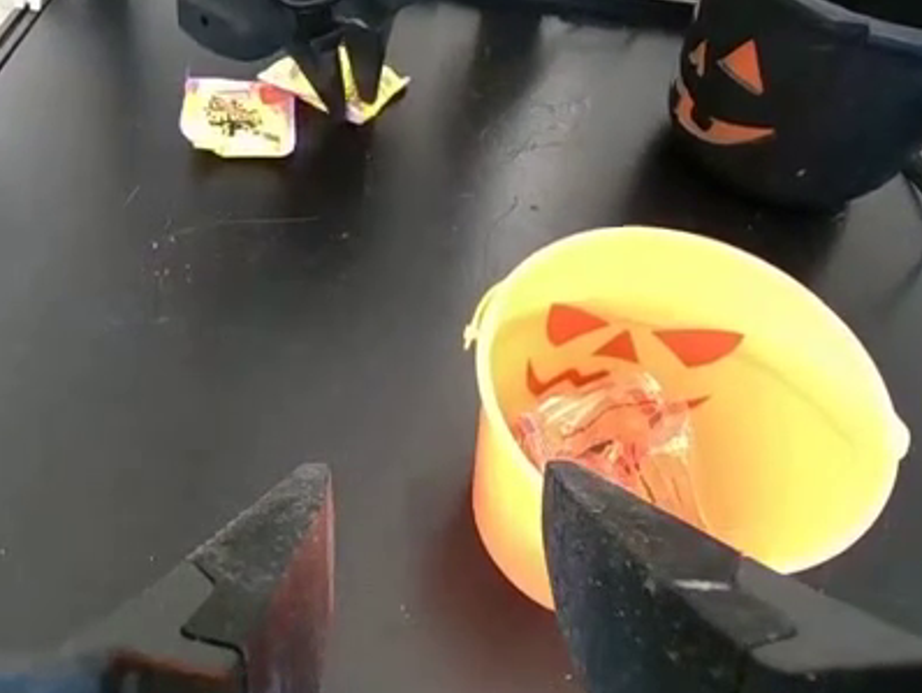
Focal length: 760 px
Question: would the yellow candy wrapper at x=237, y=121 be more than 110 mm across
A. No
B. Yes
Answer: A. No

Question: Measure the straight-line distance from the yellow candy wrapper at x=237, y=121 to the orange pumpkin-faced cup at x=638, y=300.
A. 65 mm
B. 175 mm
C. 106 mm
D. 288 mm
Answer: D. 288 mm

